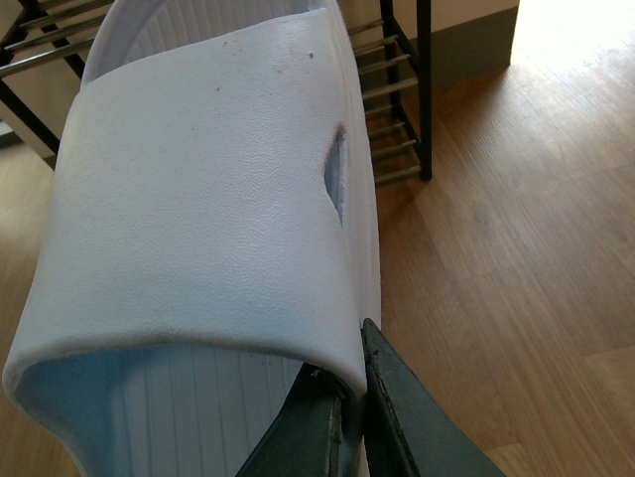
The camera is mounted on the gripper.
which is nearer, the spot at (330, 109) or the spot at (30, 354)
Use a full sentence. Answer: Checking the spot at (330, 109) against the spot at (30, 354), the one with less depth is the spot at (30, 354).
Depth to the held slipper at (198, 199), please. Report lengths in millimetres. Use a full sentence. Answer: The held slipper at (198, 199) sits 79 mm from the camera.
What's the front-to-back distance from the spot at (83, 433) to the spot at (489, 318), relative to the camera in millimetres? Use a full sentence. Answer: The camera's distance to the spot at (489, 318) is greater than its distance to the spot at (83, 433) by 441 mm.
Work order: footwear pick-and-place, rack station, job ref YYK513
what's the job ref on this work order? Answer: YYK513
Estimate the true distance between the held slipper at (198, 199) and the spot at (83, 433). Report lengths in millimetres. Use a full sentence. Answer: The actual distance between the held slipper at (198, 199) and the spot at (83, 433) is close to 73 mm.
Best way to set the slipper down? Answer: Lower it sole-down, then release.
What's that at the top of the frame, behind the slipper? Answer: It's a rack with a black frame and metal bars.
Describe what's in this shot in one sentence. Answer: A dark gripper is holding a white slide slipper by the edge of its strap above a wood-look floor, with a metal rack behind it.
